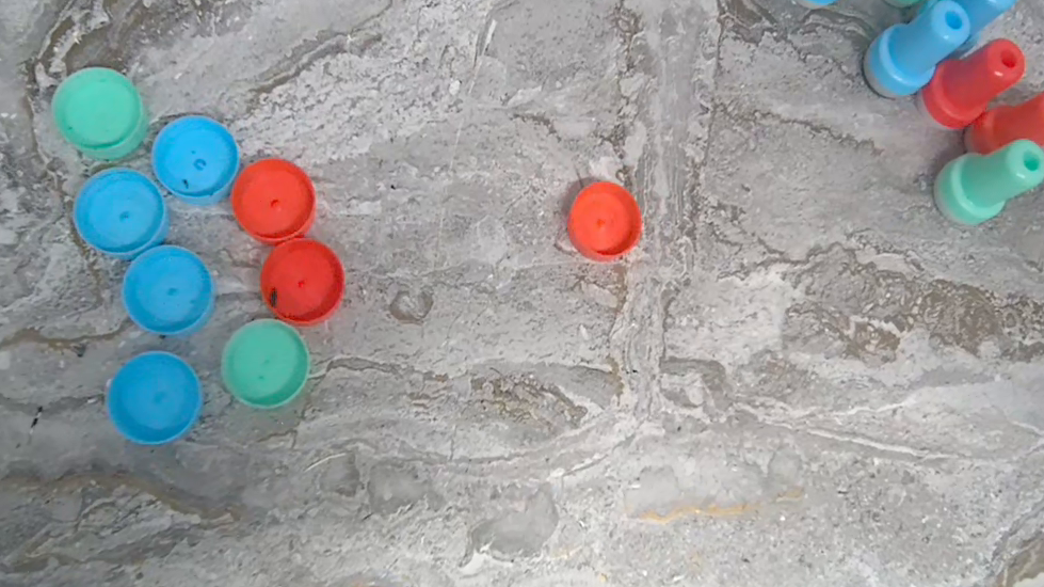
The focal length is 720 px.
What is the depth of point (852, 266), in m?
0.281
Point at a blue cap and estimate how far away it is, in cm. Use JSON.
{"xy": [153, 392], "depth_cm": 21.9}
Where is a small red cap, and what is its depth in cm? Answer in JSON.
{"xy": [302, 267], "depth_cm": 23.4}
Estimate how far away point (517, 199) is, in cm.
25.9
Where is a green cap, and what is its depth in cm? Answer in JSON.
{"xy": [96, 107], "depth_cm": 22.9}
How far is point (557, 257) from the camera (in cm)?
25.8
